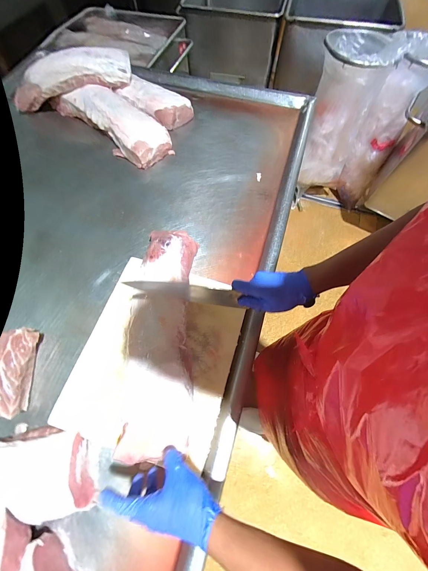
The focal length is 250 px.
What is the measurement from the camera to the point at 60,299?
0.615 metres

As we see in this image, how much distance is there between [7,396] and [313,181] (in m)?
1.764

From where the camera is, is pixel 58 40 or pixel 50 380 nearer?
pixel 50 380

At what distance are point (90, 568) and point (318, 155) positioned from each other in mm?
1781

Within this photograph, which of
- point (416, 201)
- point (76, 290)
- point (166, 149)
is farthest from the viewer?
point (416, 201)

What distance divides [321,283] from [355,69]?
1213 millimetres

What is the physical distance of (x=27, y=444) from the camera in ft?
1.479

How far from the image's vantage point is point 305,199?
1.804m

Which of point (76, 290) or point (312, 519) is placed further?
point (312, 519)

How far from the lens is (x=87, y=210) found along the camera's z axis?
2.263 ft

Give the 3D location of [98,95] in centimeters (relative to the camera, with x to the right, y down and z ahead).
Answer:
(-38.2, -63.0, 82.9)

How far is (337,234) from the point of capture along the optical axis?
5.654 ft

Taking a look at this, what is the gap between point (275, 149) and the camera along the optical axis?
2.674 feet

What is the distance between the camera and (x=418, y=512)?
5.38 inches

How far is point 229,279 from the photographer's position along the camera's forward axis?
62.8 centimetres

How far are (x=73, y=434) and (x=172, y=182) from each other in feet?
2.198

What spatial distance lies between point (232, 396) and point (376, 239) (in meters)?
0.389

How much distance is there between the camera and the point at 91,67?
2.696 feet

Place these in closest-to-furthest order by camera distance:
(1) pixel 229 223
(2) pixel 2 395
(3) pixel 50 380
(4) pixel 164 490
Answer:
1. (4) pixel 164 490
2. (2) pixel 2 395
3. (3) pixel 50 380
4. (1) pixel 229 223

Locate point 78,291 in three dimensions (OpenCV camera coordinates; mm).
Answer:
(-333, 15, 616)

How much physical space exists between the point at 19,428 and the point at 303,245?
166.4 cm

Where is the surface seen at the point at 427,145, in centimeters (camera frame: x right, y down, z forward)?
(93.9, -61.4, 110.0)

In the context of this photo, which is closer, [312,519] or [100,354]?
[100,354]
